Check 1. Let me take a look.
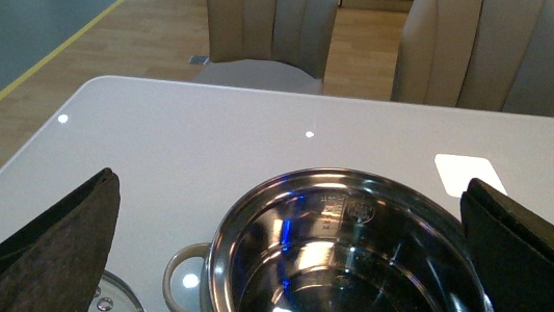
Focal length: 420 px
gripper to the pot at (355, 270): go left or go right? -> Right.
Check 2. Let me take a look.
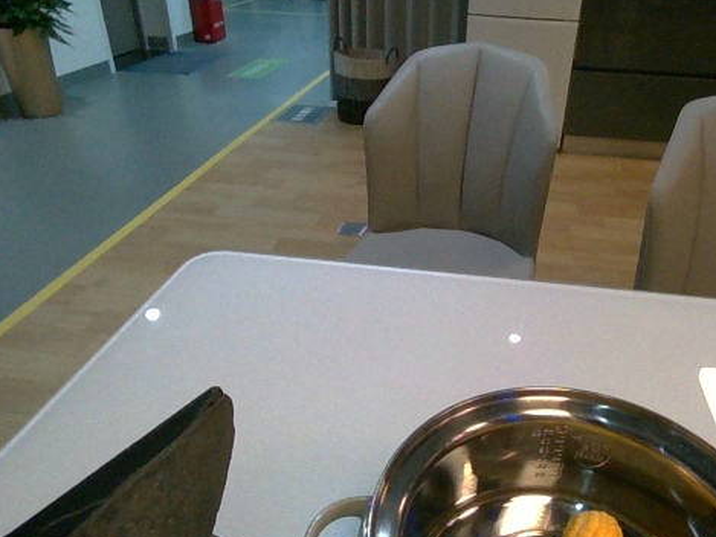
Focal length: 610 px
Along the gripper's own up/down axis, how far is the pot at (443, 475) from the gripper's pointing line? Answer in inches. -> 9.2 in down.
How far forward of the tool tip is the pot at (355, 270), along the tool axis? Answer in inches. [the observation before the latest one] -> 8.2 in.
